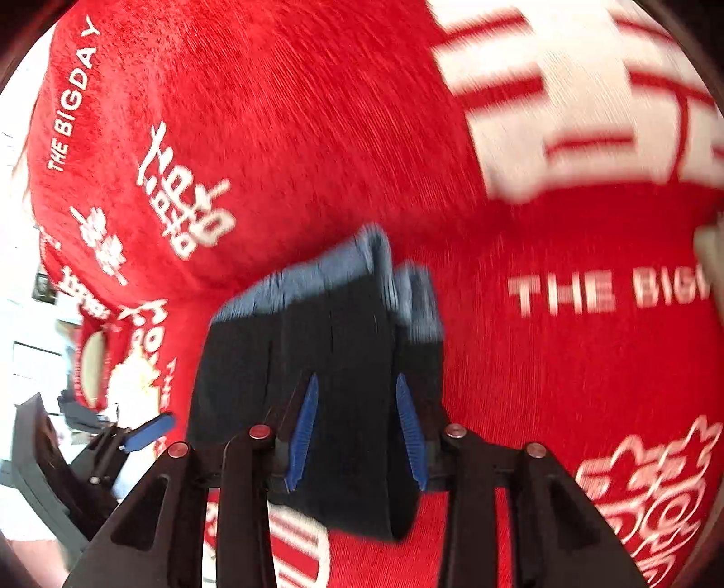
| the surface at (474, 429) distance from viewpoint | 0.175 metres |
| the surface at (131, 195) distance from lens | 0.238 metres |
| straight-line distance the surface at (518, 233) to the surface at (474, 429) | 0.153 metres |
| the surface at (142, 291) z-depth | 0.449 metres |
| the surface at (256, 175) observed depth | 0.177 metres |
